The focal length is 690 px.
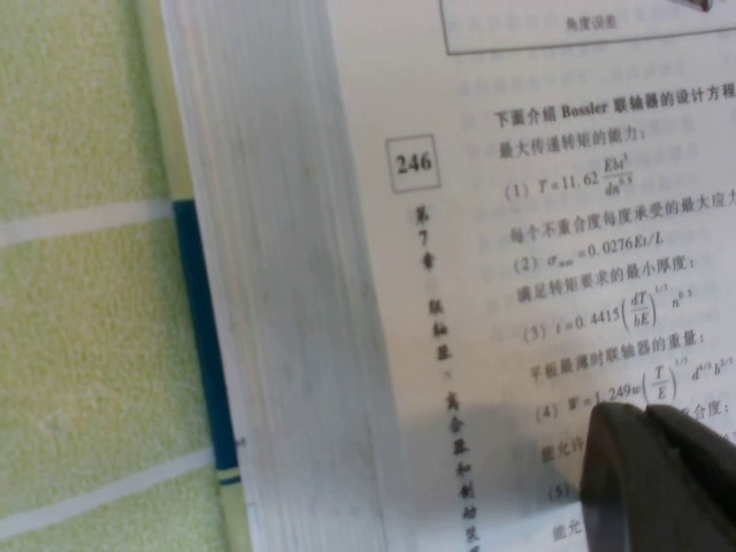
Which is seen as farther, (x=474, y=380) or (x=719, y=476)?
(x=474, y=380)

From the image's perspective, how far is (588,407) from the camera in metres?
0.128

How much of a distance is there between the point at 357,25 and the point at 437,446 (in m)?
0.071

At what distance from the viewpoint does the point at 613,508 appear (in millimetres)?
96

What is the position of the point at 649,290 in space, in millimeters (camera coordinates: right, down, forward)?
(54, 1, 132)

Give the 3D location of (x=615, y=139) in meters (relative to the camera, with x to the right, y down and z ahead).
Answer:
(0.046, -0.027, 0.128)

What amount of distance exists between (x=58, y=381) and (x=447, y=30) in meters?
0.085

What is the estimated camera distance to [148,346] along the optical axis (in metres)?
0.115

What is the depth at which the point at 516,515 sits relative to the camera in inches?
4.87

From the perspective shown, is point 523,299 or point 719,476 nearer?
point 719,476

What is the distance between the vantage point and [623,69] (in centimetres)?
12.8

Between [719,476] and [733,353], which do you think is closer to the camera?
[719,476]

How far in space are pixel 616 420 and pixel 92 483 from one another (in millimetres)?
82

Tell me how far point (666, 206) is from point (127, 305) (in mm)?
99

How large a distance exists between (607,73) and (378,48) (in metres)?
0.044

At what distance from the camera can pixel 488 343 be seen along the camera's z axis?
0.121 meters

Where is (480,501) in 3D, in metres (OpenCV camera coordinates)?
(0.020, 0.038, 0.122)

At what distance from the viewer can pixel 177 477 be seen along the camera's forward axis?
4.59 inches

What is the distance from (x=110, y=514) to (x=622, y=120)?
4.40 inches

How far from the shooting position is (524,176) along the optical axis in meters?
0.122

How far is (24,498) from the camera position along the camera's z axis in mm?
107
